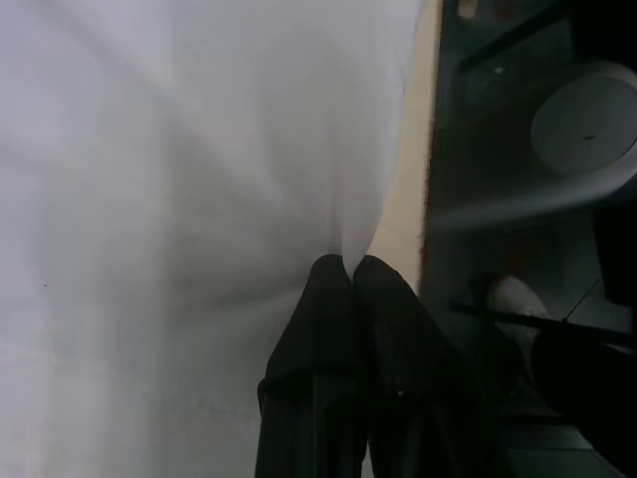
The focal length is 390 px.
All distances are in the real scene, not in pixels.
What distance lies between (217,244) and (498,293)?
0.81 metres

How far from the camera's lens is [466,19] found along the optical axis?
2.839 feet

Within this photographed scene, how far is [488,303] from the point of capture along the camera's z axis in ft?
2.66

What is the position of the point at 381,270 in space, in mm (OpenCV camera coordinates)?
(13, 6, 81)

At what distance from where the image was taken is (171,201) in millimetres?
94

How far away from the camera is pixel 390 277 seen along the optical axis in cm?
7.8

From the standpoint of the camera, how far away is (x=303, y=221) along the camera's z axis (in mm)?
97

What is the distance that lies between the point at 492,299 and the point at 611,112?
0.65 metres

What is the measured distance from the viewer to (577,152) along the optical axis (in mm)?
226

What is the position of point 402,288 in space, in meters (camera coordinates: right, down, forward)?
(0.016, 0.009, 0.074)

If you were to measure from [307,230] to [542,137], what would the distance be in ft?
0.68

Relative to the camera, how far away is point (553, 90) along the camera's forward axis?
231 mm

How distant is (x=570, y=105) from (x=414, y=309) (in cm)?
22.5

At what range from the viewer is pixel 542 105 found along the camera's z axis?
236mm

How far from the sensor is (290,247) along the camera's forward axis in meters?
0.10

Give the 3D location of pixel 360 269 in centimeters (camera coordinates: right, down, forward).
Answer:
(0.9, 0.6, 8.4)
